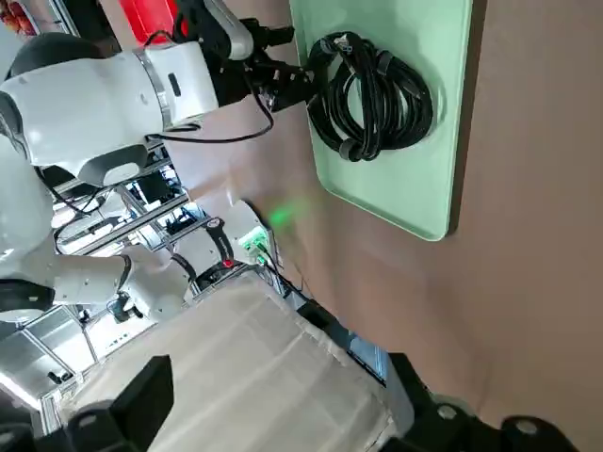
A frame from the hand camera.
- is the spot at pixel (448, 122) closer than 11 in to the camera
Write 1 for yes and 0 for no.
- 0
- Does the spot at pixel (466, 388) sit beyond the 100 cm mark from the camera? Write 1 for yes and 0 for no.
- 0
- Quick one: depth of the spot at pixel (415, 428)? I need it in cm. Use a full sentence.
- The distance from the camera to the spot at pixel (415, 428) is 9.1 cm.
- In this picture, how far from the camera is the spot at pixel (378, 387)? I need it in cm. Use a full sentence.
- The estimated depth of the spot at pixel (378, 387) from the camera is 143.4 cm.
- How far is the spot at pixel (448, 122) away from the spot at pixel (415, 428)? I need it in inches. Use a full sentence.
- Taking depth into account, the spot at pixel (448, 122) and the spot at pixel (415, 428) are 15.7 in apart.
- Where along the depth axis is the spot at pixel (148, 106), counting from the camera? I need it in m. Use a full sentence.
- Seen from the camera, the spot at pixel (148, 106) lies at a depth of 0.359 m.
